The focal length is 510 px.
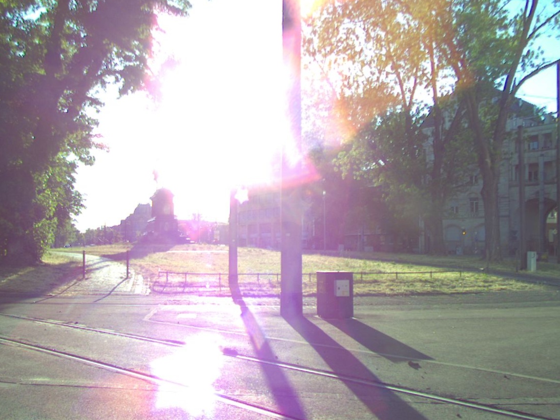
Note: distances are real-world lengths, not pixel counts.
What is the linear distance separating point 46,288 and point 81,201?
55.3 metres

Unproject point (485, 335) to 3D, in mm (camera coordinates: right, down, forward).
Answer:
(3100, 1879, 8317)

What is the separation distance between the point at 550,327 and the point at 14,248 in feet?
58.1

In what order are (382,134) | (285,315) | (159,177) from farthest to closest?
1. (159,177)
2. (382,134)
3. (285,315)

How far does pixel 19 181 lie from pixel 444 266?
21684 millimetres

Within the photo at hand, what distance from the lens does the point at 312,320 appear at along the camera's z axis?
978 centimetres

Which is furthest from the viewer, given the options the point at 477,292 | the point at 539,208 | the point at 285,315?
the point at 539,208

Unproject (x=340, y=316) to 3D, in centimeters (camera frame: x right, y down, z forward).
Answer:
(110, 192, 968)

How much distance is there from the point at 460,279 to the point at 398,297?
211 inches

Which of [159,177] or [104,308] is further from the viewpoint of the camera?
[159,177]

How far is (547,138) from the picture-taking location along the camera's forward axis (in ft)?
257

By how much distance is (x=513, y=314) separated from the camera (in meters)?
11.3

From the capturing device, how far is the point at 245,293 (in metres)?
15.2

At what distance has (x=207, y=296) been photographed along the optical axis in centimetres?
1426

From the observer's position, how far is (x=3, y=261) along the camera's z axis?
18.7m

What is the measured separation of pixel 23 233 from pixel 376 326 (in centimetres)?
1501

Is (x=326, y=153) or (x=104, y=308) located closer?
(x=104, y=308)

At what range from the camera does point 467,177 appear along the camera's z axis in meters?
38.5

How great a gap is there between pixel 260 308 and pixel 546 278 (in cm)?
1451

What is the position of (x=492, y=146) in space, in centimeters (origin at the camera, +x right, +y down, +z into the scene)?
(1076, -316, 2856)

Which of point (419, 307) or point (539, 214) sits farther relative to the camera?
point (539, 214)

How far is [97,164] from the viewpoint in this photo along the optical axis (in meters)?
19.6

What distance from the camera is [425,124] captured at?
3496cm
